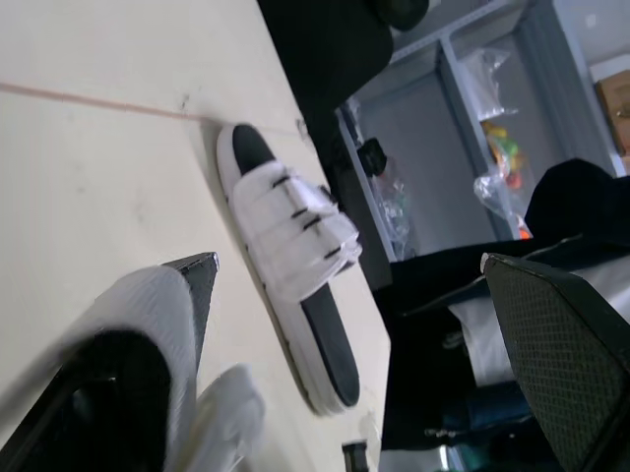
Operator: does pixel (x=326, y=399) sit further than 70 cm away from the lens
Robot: No.
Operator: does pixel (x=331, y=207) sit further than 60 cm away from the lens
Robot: No.
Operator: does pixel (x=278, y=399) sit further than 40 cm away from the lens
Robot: No.
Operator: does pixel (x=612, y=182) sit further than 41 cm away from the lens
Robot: Yes.
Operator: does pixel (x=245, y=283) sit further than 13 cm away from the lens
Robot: Yes.
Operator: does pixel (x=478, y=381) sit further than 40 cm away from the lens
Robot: Yes.
